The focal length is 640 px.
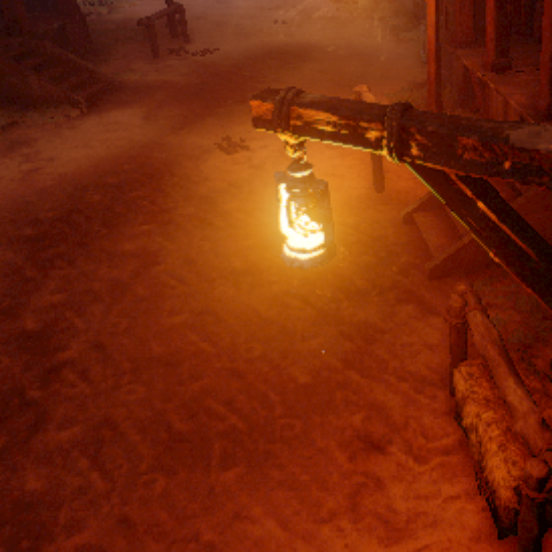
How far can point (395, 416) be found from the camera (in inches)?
204

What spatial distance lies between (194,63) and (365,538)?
11933 mm

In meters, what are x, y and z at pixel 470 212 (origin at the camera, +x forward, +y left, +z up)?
(2.30, -0.72, 0.23)

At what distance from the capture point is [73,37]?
14.7 metres

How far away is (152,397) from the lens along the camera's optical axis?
5.84 metres

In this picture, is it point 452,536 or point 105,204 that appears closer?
point 452,536

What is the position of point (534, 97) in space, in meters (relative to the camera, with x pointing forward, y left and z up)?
(7.26, -3.17, 2.17)

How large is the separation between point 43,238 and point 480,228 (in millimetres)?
6946

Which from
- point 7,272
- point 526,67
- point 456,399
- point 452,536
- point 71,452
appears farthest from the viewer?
point 526,67

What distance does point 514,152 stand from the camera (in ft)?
6.30

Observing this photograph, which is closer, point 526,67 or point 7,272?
point 7,272

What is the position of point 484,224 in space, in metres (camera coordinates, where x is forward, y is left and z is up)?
(2.29, -0.77, 0.19)

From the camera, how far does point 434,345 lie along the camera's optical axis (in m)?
5.74

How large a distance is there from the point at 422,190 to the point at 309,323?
2.81 meters

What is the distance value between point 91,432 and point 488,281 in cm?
361

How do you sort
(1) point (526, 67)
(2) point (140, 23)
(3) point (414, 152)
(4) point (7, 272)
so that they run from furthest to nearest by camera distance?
(2) point (140, 23)
(1) point (526, 67)
(4) point (7, 272)
(3) point (414, 152)

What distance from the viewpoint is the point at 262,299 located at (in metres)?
6.71

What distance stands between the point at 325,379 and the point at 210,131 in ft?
20.2

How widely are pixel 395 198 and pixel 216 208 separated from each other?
7.40ft

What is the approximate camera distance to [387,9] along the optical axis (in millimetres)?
16866

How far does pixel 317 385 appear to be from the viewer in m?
5.61

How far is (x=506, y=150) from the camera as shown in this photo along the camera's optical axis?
1.93m

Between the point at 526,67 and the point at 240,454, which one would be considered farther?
the point at 526,67
